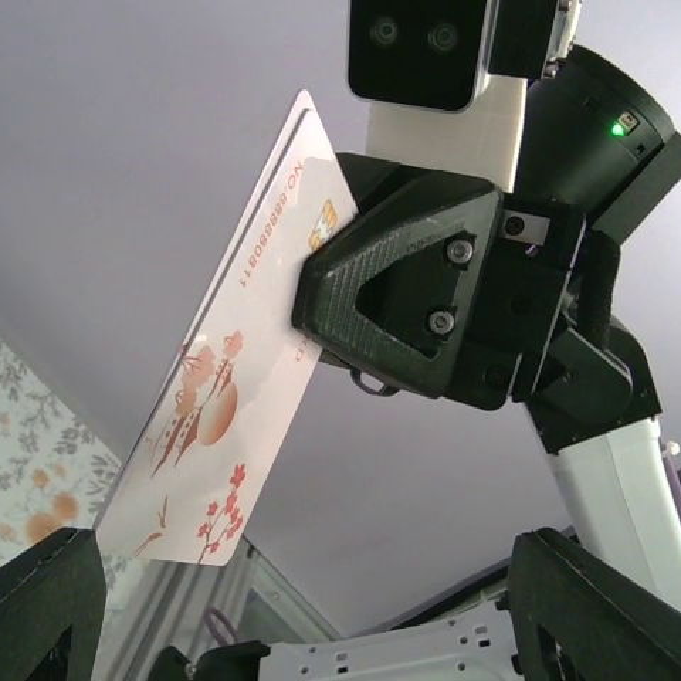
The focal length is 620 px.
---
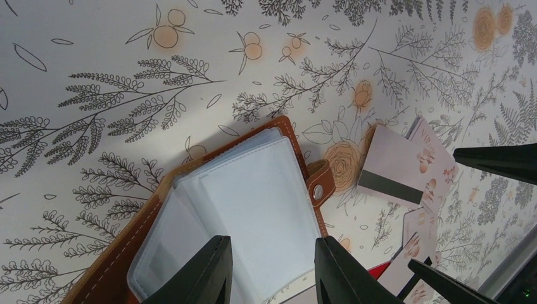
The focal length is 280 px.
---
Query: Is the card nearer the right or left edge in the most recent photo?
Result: Right
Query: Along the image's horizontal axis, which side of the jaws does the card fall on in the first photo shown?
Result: Left
